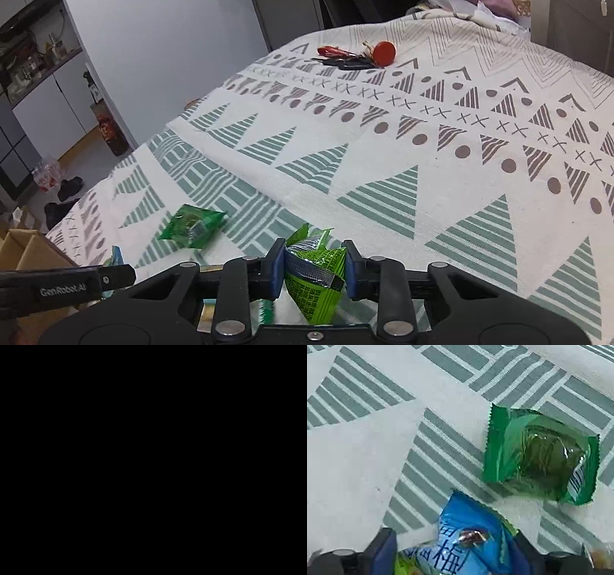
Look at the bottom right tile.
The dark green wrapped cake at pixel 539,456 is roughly 0.040 m across.
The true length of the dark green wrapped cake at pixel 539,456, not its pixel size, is 0.056 m.
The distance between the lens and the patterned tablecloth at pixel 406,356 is 0.239 m.
